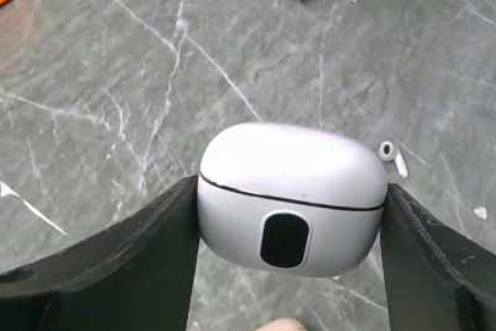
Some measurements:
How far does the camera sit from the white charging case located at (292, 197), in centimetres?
12.6 cm
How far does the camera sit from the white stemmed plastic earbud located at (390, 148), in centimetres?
35.7 cm
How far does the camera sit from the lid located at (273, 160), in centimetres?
12.7 cm
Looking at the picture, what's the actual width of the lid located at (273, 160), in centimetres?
2.1 cm
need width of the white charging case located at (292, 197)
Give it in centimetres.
5.0 cm
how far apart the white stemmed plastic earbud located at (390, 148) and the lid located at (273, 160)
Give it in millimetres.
240 mm
